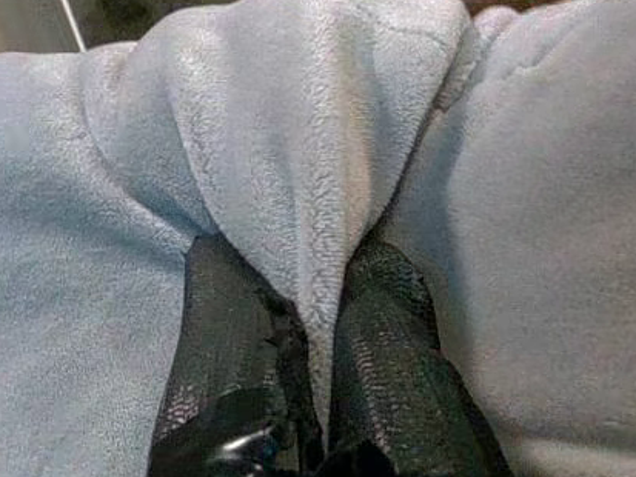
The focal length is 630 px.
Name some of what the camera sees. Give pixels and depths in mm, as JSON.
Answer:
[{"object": "pillow", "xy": [297, 162], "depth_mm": 82}]

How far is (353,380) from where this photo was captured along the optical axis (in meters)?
0.07

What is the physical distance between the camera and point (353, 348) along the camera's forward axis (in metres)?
0.07

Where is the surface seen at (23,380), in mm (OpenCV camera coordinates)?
(-52, 25, 106)

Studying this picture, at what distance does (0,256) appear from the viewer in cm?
11.3

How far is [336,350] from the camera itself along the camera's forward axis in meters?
0.07

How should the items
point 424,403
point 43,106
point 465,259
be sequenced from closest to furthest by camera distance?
point 424,403 < point 465,259 < point 43,106

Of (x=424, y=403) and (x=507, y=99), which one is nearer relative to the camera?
(x=424, y=403)

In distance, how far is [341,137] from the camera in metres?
0.08

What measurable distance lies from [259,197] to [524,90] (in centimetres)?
4.0

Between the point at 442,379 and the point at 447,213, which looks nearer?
the point at 442,379

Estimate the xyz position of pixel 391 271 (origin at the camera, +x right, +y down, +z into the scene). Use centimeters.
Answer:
(0.9, 0.4, 7.8)

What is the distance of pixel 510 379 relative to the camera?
81mm

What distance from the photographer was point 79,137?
111mm

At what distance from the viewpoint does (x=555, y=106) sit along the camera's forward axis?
83mm

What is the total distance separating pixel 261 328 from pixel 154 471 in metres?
0.02
